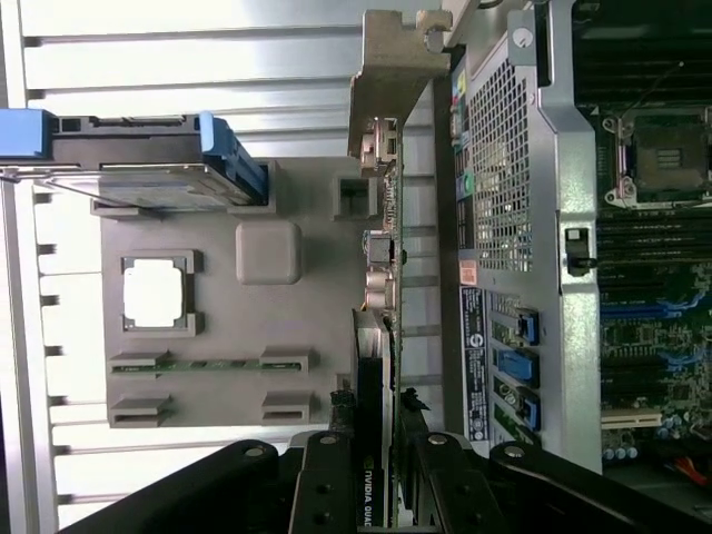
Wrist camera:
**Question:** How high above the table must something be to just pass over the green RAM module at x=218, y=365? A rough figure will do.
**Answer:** 28 mm.

